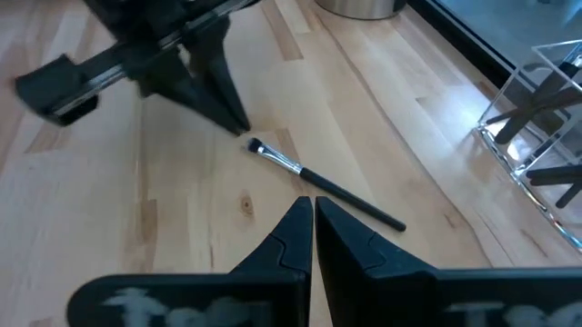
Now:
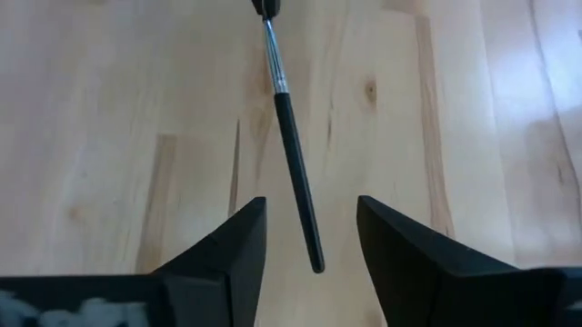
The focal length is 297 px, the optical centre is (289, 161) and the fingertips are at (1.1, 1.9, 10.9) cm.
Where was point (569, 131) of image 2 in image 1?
[442, 182]
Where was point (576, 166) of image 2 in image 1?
[462, 210]
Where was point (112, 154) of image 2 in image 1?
out of view
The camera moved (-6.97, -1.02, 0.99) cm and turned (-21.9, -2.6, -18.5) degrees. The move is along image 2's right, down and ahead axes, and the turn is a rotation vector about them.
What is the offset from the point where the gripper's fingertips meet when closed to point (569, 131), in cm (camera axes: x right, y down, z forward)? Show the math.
Match in image 1: (442, 182)
Lens distortion: small
With the camera's turn undone = (442, 182) rotated by (21.9, 2.6, 18.5) degrees = (465, 120)
Parallax in x = 465 - 569 = -104 px
Pixels from centre = 465 - 289 = 176 px
Depth = (focal length · move right - pixels from centre · move ahead) / parallax = (297 · (-6.97) - 176 · 0.99) / (-104) = (-2070.09 - 174.24) / (-104) = -2244.33 / (-104) = 21.6 cm
Right of the camera ≈ 20.7 cm
Down from the camera ≈ -2.2 cm
From the fingertips = (right, down, depth) - fingertips = (20.7, -2.2, 21.6) - (1.1, 1.9, 10.9) = (19.6, -4.1, 10.7) cm
Between the fingers? no
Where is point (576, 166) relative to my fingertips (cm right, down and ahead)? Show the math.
Match in image 1: (462, 210)
Lens distortion: small
With the camera's turn undone = (462, 210) rotated by (21.9, 2.6, 18.5) degrees = (469, 152)
Parallax in x = 469 - 576 = -107 px
Pixels from centre = 469 - 289 = 180 px
Depth = (focal length · move right - pixels from centre · move ahead) / parallax = (297 · (-6.97) - 180 · 0.99) / (-107) = (-2070.09 - 178.2) / (-107) = -2248.29 / (-107) = 21.0 cm
Right of the camera ≈ 20.6 cm
Down from the camera ≈ 0.4 cm
From the fingertips = (right, down, depth) - fingertips = (20.6, 0.4, 21.0) - (1.1, 1.9, 10.9) = (19.5, -1.5, 10.1) cm
Between the fingers? no
